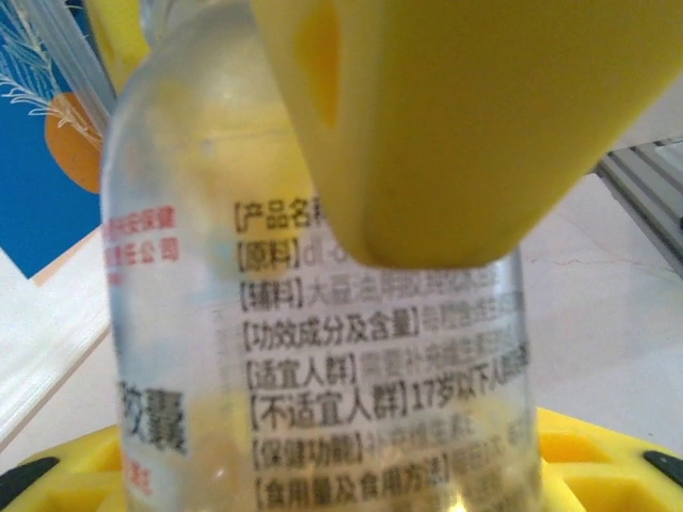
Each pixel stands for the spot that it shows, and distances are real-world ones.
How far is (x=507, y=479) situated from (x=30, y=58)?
0.795 m

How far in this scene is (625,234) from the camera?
43.9 centimetres

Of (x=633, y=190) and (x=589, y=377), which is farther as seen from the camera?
(x=633, y=190)

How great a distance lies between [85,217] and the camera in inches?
25.38

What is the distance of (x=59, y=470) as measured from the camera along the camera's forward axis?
0.061 meters

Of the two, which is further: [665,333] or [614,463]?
[665,333]

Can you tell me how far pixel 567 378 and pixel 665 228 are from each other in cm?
22.6

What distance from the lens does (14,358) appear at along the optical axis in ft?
1.683

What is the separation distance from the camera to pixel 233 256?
50 mm

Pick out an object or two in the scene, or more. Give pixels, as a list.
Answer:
- clear vial [320, 373]

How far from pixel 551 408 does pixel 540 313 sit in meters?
0.104

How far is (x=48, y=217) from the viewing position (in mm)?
588

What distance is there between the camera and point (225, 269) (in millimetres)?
50

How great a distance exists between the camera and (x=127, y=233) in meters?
0.055

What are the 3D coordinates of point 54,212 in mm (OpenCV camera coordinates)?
(-413, -61, 597)

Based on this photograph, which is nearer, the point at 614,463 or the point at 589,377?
the point at 614,463

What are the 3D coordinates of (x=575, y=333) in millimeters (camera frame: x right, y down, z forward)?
(198, 66, 354)

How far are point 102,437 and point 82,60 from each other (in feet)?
2.529
